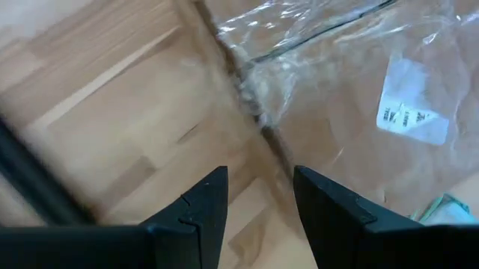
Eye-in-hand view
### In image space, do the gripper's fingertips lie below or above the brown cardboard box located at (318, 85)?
below

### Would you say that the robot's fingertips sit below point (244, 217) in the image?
no

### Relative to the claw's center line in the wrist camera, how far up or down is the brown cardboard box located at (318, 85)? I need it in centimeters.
up by 2.2 centimetres

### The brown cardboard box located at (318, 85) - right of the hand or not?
yes

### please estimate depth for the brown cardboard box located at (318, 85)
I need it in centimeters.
around 23.6 centimetres

